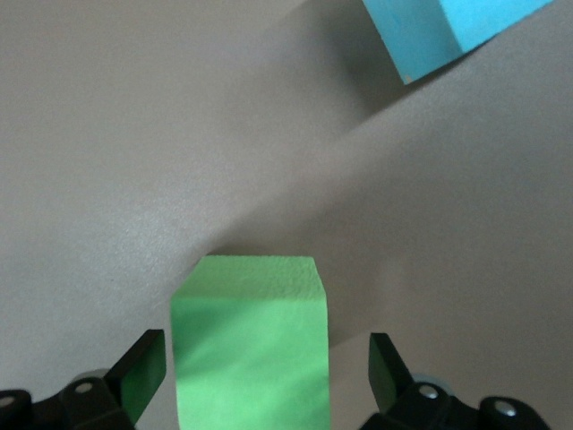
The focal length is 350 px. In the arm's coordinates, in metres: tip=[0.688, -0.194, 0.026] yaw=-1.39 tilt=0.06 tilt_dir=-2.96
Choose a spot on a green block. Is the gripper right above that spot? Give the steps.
Green block: pixel (249, 344)
Spot straight below the gripper: (267, 350)
Offset right in the picture ≈ -0.005 m
Offset up in the picture ≈ 0.019 m
Picture right, in the arm's axes = (cos(yaw), sin(yaw)) = (cos(-1.39), sin(-1.39)) = (0.180, -0.984)
Picture up, in the arm's axes = (-sin(yaw), cos(yaw)) = (0.984, 0.180)
Move = offset right * picture right + offset up * picture up = -0.005 * (0.180, -0.984) + 0.019 * (0.984, 0.180) = (0.018, 0.008) m
Goal = tip + move = (0.688, -0.194) + (0.018, 0.008) = (0.706, -0.186) m
Distance to move = sqrt(0.018^2 + 0.008^2) = 0.01970 m
Lined up (within 0.02 m)? 0.01970 < 0.02, so yes
